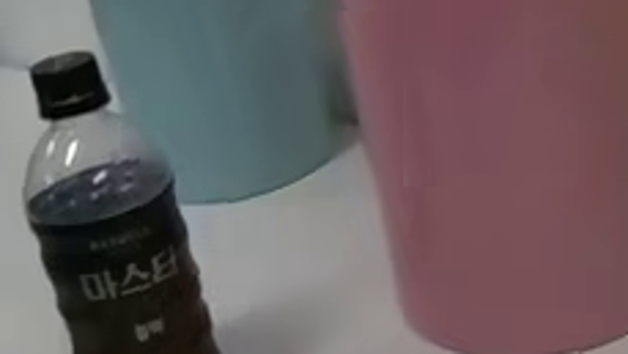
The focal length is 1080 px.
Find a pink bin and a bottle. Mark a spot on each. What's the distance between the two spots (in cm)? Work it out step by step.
Pink bin: pixel (503, 50), depth ≈ 45.8 cm
Bottle: pixel (113, 245), depth ≈ 47.5 cm
Offset across the image ≈ 18.8 cm
Depth offset = 47.5 − 45.8 = 1.7 cm
Total distance = √(offset across the image² + depth offset²) = √(18.8² + 1.7²) = 18.9 cm
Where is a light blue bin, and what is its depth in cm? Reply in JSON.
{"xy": [201, 6], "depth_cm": 70.3}
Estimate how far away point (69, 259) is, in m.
0.478
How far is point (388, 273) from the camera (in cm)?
63.0
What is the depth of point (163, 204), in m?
0.486
